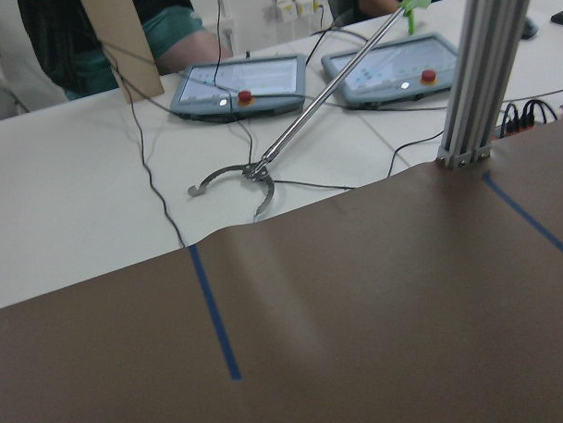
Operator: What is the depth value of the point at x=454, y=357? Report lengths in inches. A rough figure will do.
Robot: Roughly 16 in from the viewpoint.
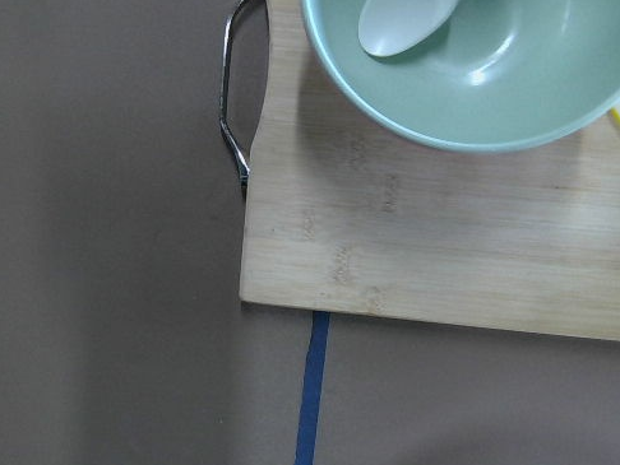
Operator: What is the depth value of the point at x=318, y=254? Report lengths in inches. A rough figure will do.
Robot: Roughly 12 in from the viewpoint.
